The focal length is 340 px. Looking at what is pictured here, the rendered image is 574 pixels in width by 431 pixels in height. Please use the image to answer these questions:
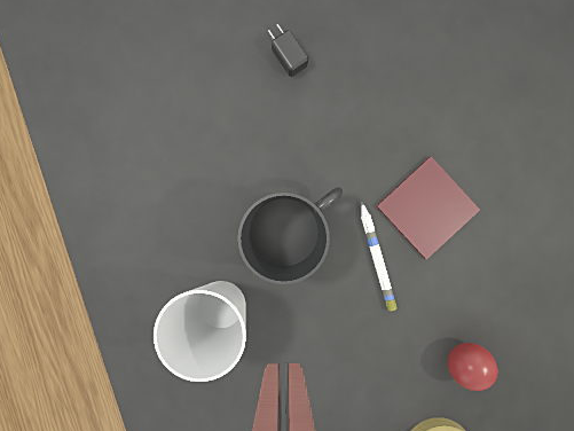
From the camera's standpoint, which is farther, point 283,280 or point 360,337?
point 360,337

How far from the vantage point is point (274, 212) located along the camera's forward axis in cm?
42.6

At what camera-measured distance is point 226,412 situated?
434mm

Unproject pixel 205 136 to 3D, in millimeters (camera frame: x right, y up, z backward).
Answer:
(-103, 99, -428)

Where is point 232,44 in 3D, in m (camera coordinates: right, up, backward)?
(-0.069, 0.216, -0.427)

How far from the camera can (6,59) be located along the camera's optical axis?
0.43m

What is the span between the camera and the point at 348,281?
431 mm

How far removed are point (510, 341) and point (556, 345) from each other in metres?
0.06

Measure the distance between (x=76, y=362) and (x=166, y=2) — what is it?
4.394ft

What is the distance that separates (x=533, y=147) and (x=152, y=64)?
19.41 inches

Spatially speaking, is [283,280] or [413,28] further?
[413,28]

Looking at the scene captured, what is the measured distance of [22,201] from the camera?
1.26 m

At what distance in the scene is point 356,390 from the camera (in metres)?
0.43

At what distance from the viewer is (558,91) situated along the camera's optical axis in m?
0.43

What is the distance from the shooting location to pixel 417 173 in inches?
16.62

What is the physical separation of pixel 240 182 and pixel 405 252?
0.749 ft
